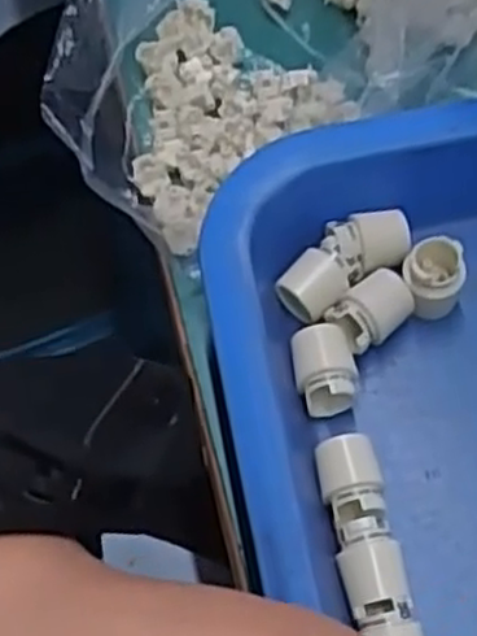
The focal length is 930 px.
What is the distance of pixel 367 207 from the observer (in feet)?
1.114

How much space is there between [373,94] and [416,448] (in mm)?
134

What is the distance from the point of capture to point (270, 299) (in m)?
0.336

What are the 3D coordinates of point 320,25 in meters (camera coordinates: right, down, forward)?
(0.036, -0.120, 0.408)

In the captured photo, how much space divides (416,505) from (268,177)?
0.403 feet

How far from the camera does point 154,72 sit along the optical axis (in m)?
0.389

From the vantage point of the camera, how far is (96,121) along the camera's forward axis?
0.371 metres

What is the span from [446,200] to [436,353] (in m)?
0.057

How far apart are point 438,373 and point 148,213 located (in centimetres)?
12.3

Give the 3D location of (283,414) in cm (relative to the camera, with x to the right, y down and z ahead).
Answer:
(1.6, 3.4, 32.0)

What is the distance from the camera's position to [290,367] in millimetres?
321

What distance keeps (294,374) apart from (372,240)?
0.189 feet

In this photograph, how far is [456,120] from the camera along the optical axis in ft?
1.087

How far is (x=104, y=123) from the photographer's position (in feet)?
1.225

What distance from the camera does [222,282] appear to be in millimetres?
323

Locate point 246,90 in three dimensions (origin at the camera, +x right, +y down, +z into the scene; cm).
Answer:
(0.4, -8.7, 38.1)

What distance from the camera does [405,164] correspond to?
0.333 m
